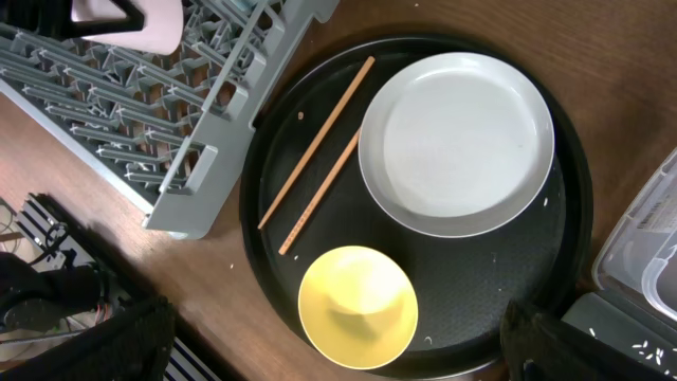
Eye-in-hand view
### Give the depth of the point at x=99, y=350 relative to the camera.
Close to 6.7 cm.

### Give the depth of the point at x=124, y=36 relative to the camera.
Close to 29.4 cm.

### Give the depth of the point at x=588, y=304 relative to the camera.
Close to 31.9 cm.

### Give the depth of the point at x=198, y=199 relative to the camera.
Close to 40.2 cm.

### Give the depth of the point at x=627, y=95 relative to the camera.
Close to 32.1 cm.

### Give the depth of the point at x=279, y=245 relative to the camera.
Close to 41.8 cm.

